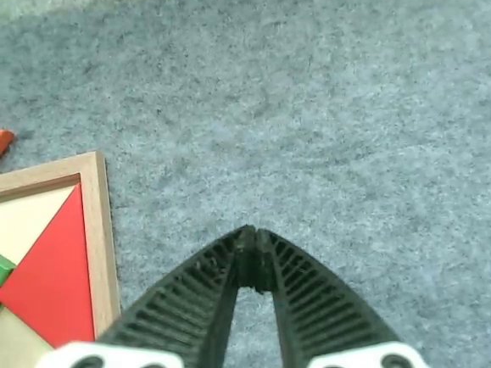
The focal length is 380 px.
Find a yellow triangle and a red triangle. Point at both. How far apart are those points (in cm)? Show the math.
Yellow triangle: at (25, 215), depth ≈ 20.5 cm
Red triangle: at (46, 292), depth ≈ 18.6 cm
Gap across the image ≈ 4.1 cm
Depth gap = 20.5 - 18.6 = 1.9 cm
Total distance = sqrt(gap across the image^2 + depth gap^2) = sqrt(4.1^2 + 1.9^2) = 4.5 cm
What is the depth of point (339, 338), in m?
0.082
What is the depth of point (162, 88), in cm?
21.8
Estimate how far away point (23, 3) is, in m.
0.244
